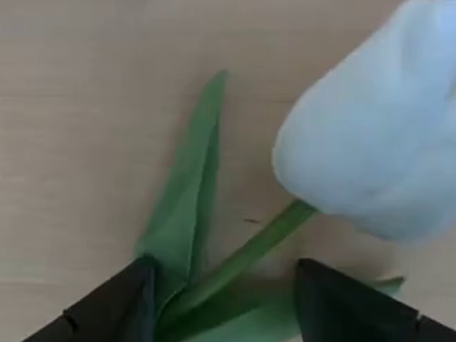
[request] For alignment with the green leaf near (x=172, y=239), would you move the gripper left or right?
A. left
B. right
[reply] A.
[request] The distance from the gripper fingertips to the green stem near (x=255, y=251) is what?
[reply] 0.4 in
